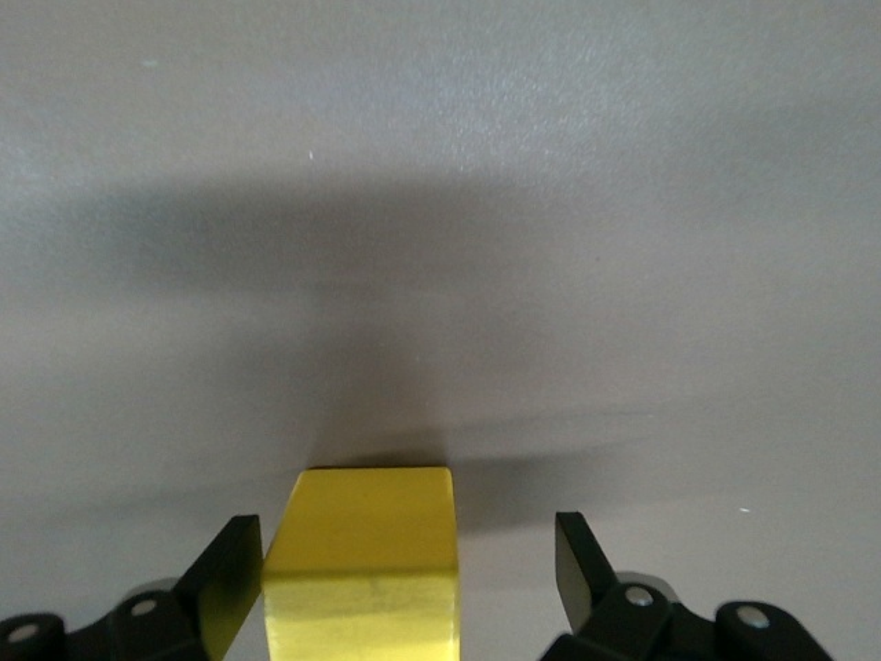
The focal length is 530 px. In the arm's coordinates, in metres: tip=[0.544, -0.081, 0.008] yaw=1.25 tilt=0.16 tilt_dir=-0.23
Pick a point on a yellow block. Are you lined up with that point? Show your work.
Yellow block: at (365, 551)
Spot straight below the gripper: (408, 526)
Offset right in the image ≈ -0.010 m
Offset up in the image ≈ 0.014 m, after correcting for the viewing angle (in raw pixels, the point is below the landing spot)
Image right, in the arm's axes = (cos(yaw), sin(yaw)) = (cos(1.25), sin(1.25)) = (0.315, 0.949)
Image up, in the arm's axes = (-sin(yaw), cos(yaw)) = (-0.949, 0.315)
Move = offset right × image right + offset up × image up = -0.010 × (0.315, 0.949) + 0.014 × (-0.949, 0.315) = (-0.016, -0.005) m
Goal = tip + move = (0.544, -0.081) + (-0.016, -0.005) = (0.528, -0.086) m
Distance to move = √((-0.016)² + (-0.005)²) = 0.017 m
Lined up (within 0.02 m)? 0.017 < 0.02, so yes
